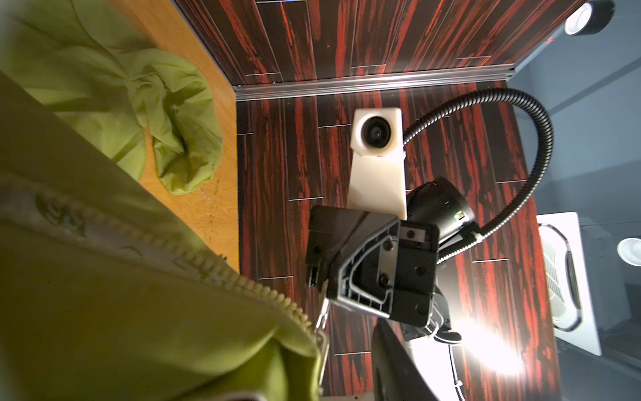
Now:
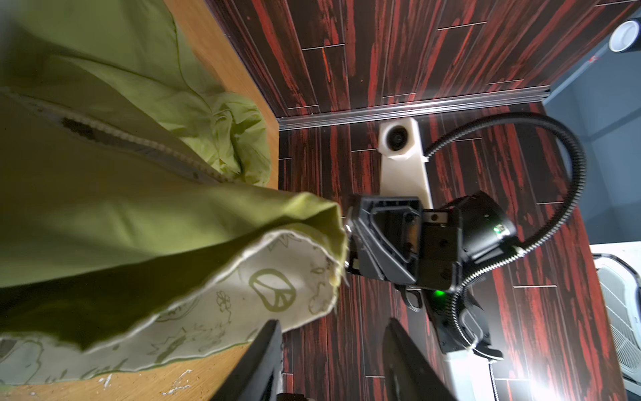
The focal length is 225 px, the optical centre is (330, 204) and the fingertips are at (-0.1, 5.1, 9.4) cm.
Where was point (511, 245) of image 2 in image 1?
[470, 231]
